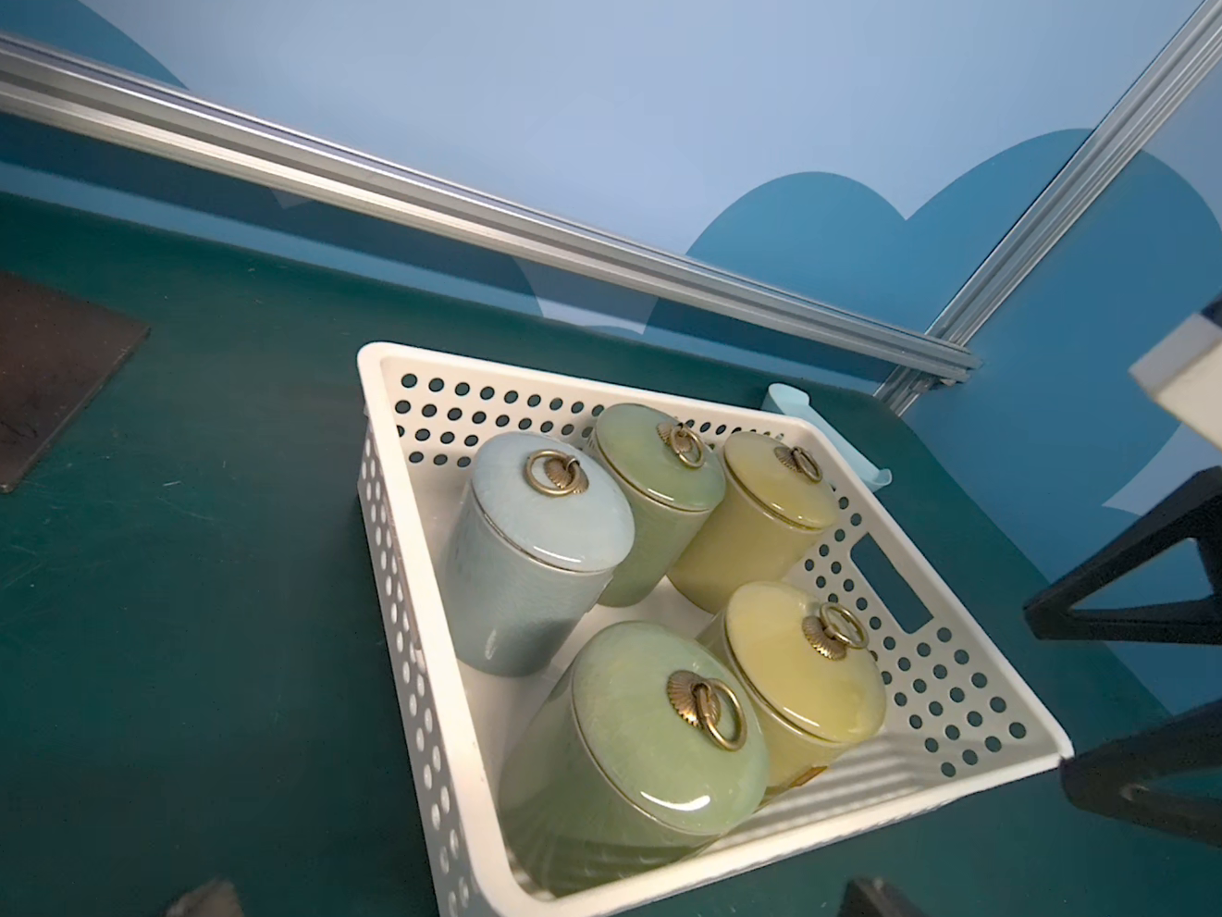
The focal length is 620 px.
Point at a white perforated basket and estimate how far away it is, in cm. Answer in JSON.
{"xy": [983, 737], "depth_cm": 34.9}
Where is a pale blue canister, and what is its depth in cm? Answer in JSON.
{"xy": [539, 545], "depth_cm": 24.6}
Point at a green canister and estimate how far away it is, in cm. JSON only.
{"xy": [669, 476], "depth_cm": 30.7}
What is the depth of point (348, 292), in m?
0.47
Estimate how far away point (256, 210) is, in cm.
44.2
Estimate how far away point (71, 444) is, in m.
0.29
